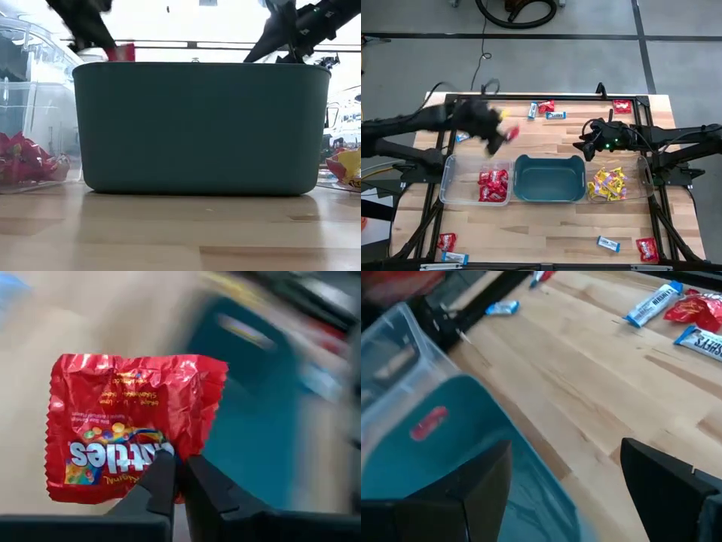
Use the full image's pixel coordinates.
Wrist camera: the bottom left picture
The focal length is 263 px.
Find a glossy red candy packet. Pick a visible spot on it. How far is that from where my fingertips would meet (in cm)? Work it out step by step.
Where the fingertips would meet: pixel (179, 464), depth ≈ 11.0 cm
Glossy red candy packet: pixel (129, 433), depth ≈ 10.5 cm
Forward = object depth - fingertip depth = 10.5 - 11.0 = -0.5 cm
Right of the fingertips ≈ -2.0 cm
Down from the fingertips ≈ -1.3 cm
Straight-line distance = sqrt(forward^2 + right^2 + down^2) = sqrt((-0.5)^2 + (-2.0)^2 + (-1.3)^2) = 2.4 cm
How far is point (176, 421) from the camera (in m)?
0.10
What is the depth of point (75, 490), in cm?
10.4
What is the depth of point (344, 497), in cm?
46.1
